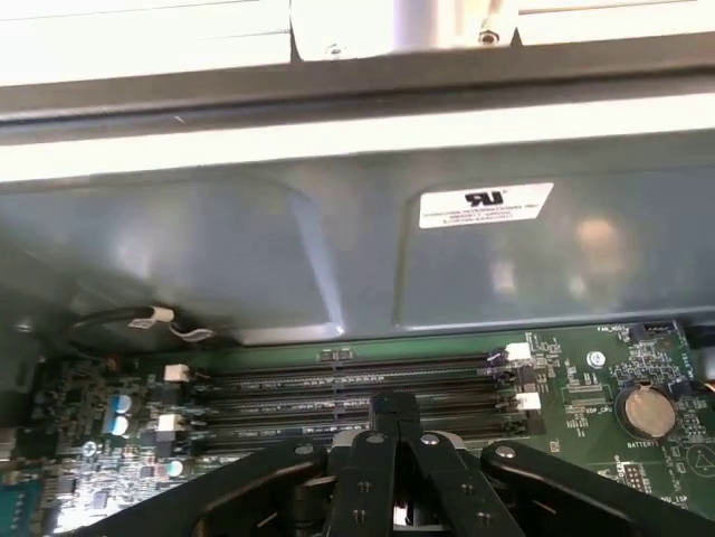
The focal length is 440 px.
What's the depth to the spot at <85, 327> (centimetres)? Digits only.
15.4
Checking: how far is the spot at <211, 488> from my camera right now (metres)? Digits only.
0.089
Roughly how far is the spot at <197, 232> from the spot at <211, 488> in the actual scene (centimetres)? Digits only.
6.2
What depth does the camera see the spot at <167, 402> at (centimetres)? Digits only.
18.3
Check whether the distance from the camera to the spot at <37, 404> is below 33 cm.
yes
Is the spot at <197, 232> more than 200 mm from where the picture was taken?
no
